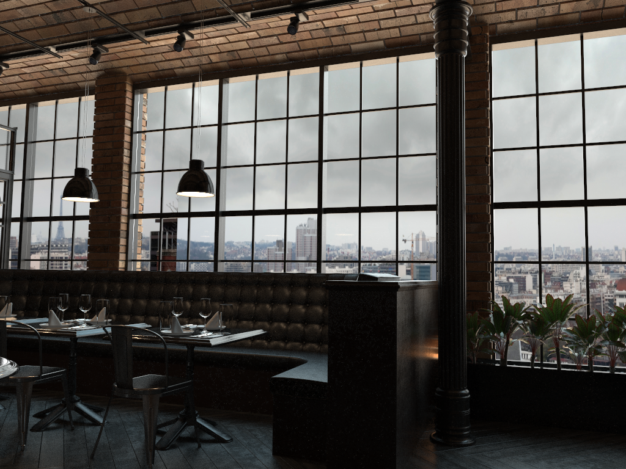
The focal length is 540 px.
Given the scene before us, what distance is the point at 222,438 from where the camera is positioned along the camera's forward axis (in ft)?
12.6

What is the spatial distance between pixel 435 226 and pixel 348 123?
1433 mm

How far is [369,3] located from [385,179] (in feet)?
5.50

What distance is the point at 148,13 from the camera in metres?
4.99

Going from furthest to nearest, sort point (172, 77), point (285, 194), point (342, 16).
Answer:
point (172, 77), point (285, 194), point (342, 16)

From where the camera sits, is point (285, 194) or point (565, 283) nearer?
point (565, 283)

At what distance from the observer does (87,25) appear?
5.24 meters

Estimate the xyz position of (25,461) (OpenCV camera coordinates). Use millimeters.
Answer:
(-1788, 1416, 3371)

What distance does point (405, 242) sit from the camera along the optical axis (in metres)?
5.43

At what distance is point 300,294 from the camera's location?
514cm

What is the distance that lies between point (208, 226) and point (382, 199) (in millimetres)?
2045

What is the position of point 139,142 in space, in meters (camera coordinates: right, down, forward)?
(-2.14, -1.13, 6.66)

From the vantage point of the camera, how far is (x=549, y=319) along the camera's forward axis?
448cm

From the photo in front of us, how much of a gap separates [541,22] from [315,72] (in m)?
2.29

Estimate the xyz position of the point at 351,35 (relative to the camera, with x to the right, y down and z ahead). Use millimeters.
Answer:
(394, -2021, 5507)

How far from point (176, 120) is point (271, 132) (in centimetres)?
127

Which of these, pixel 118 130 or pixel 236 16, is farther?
pixel 118 130

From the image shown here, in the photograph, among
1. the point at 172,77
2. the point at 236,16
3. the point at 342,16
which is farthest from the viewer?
the point at 172,77

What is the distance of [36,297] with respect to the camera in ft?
20.3

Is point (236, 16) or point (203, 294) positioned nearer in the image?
point (236, 16)

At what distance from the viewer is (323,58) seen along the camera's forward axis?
5.83 metres

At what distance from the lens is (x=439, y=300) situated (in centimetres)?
401

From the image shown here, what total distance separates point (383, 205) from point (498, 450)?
8.53 feet
